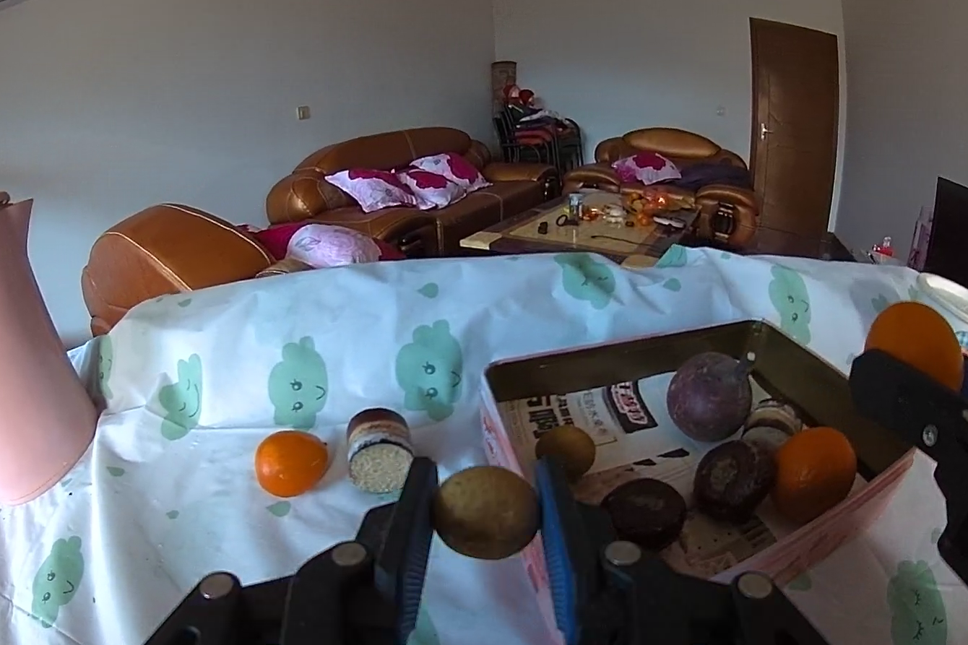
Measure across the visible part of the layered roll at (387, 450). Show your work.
Physical size ≈ 3.2 cm
Edges: (347, 453), (413, 449)
Size in the image = √((413 − 347)² + (453 − 449)²) = 66 px
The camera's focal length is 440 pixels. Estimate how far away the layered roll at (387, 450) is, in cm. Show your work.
Depth = focal length × physical size / size in the image = 440 × 3.2 / 66 = 21.3 cm
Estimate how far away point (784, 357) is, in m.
0.242
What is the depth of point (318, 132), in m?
2.490
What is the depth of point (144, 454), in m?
0.229
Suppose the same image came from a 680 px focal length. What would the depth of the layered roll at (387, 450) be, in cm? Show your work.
Depth = focal length × physical size / size in the image = 680 × 3.2 / 66 = 33.0 cm
